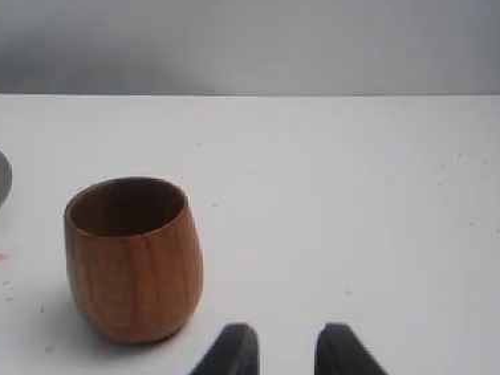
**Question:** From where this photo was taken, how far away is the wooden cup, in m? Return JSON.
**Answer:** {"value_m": 0.339}

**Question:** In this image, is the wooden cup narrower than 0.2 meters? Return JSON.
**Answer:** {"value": true}

